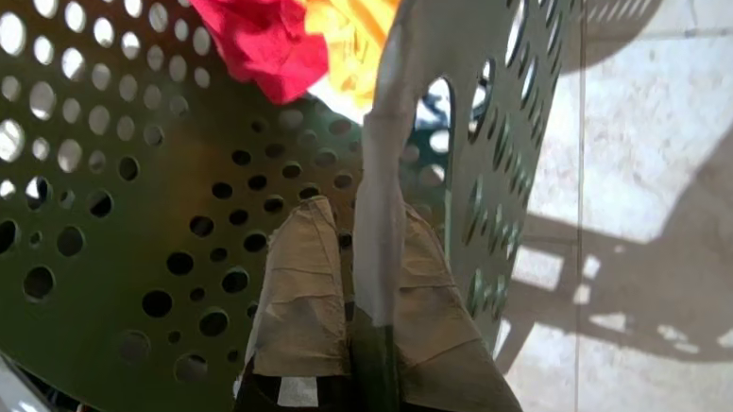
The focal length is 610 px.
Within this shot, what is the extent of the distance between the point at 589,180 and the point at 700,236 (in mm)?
96

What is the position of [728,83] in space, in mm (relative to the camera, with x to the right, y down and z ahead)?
(227, -76, 418)

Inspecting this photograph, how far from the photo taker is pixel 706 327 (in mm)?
582

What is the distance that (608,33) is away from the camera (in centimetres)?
42.3

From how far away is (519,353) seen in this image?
0.718 metres

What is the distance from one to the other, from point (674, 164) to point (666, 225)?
0.206ft

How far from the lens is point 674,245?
1.729ft

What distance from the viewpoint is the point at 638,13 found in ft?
1.336

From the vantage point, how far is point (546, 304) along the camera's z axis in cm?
63.8

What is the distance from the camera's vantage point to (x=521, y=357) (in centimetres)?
71.9

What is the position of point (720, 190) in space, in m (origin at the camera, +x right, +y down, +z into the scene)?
(0.255, -0.010, 0.476)

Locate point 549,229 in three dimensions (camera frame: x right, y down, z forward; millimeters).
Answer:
(159, 22, 563)

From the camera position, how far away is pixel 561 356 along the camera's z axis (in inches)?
27.25

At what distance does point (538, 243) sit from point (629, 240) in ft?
0.249

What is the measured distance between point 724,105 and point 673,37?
61mm

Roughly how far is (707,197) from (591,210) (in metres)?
0.082

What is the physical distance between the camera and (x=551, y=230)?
1.849ft

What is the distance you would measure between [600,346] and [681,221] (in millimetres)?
198
